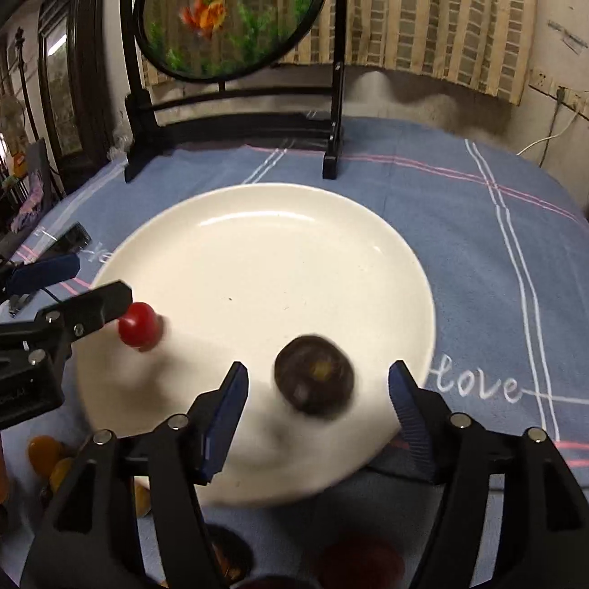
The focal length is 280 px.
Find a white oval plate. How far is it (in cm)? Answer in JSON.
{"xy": [249, 268], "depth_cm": 21.5}
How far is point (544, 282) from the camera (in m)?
0.203
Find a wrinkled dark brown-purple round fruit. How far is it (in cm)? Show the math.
Pixel: (312, 373)
Edge pixels: (284, 346), (345, 407)
Span in pixels = √((345 - 284)² + (407 - 346)²) = 86 px
True span ≈ 4.6 cm
Depth = focal length × true span / span in pixels = 280 × 4.6 / 86 = 15.0 cm
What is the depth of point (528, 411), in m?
0.137
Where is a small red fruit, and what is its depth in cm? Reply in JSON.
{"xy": [141, 325], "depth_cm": 15.6}
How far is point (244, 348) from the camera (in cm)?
17.5
